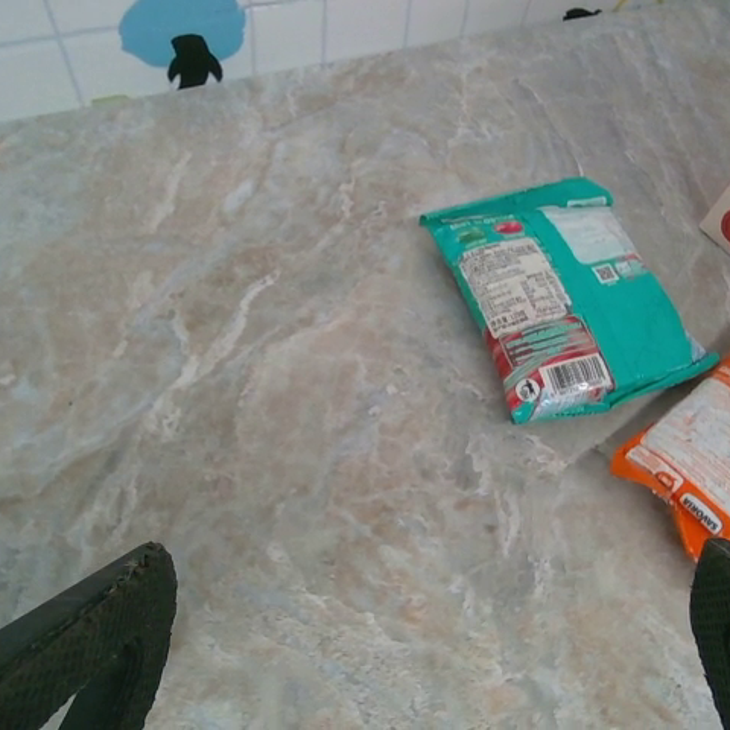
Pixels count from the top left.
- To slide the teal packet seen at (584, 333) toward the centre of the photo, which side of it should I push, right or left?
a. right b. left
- a
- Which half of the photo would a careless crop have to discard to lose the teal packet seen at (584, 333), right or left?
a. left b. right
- b
